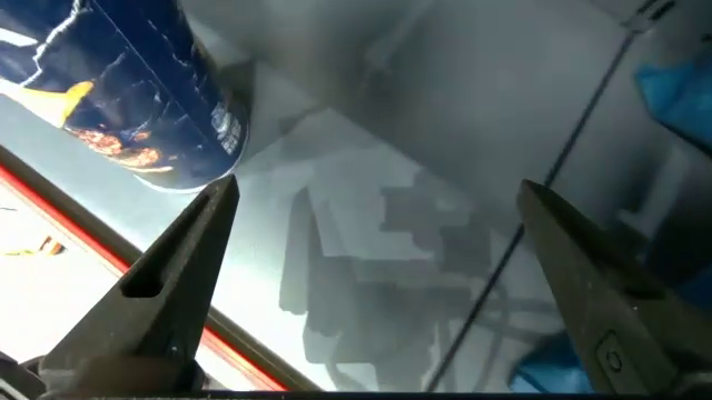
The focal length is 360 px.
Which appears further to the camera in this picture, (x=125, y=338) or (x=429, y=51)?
(x=429, y=51)

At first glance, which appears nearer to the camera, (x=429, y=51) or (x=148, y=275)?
(x=148, y=275)

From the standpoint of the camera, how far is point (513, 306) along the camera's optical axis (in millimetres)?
195

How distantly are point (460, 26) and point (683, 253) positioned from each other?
0.624 feet

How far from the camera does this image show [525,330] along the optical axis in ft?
0.63

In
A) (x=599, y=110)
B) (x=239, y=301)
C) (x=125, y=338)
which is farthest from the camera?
(x=599, y=110)

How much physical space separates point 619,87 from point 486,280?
15.6 centimetres

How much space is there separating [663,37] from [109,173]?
33.3 centimetres

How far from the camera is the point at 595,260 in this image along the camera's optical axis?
86mm

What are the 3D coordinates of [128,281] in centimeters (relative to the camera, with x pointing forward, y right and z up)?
(7.9, -5.0, -1.9)

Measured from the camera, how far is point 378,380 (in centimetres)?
18.0

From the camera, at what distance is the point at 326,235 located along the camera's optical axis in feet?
0.65

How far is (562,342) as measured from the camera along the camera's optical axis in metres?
0.19

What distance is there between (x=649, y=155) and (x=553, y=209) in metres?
0.18

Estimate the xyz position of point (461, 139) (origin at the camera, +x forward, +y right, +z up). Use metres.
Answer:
(0.221, 0.060, 0.033)

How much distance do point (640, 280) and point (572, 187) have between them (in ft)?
0.51

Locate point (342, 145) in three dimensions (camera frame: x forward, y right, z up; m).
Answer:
(0.214, -0.010, 0.028)

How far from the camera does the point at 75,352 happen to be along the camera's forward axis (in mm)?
64

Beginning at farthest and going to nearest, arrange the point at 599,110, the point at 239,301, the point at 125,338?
the point at 599,110 > the point at 239,301 > the point at 125,338

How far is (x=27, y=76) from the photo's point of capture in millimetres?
88

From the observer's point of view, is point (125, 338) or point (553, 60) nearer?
point (125, 338)

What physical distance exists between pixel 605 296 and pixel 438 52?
193 millimetres

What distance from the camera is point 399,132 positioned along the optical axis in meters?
0.22
